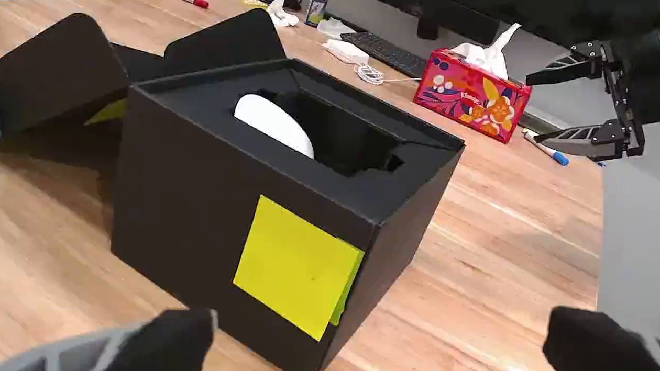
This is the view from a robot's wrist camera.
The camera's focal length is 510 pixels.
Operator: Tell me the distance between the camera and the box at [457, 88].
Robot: The camera is 1.088 m from the box at [457, 88].
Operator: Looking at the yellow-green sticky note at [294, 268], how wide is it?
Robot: 0.083 m
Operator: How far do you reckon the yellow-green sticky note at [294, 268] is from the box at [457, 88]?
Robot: About 0.809 m.
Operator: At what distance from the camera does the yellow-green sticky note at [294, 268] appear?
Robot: I'd say 0.354 m.
